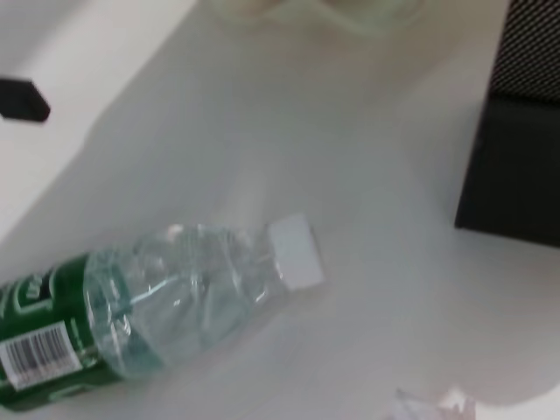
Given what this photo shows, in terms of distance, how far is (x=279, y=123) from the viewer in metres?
0.297

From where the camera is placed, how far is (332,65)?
30.2 cm

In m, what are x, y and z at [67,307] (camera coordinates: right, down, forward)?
(-0.091, 0.040, 0.222)

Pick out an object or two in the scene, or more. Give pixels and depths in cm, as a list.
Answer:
- white crumpled paper ball (436, 405): 23.2 cm

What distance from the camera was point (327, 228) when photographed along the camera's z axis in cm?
27.0

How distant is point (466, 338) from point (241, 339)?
0.105 meters

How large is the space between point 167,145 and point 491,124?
0.195 m

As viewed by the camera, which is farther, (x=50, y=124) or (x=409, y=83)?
(x=50, y=124)

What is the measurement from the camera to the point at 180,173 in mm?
301

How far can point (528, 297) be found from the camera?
9.40 inches

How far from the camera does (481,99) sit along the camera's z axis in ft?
0.903

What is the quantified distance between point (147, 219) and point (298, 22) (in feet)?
0.478

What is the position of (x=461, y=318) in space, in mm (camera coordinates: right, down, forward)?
(80, 48, 242)

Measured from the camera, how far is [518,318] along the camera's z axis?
0.237 meters

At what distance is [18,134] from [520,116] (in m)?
0.297

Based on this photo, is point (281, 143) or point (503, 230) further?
point (281, 143)

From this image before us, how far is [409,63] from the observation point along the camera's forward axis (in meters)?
0.291

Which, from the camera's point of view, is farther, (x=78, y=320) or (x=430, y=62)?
(x=430, y=62)
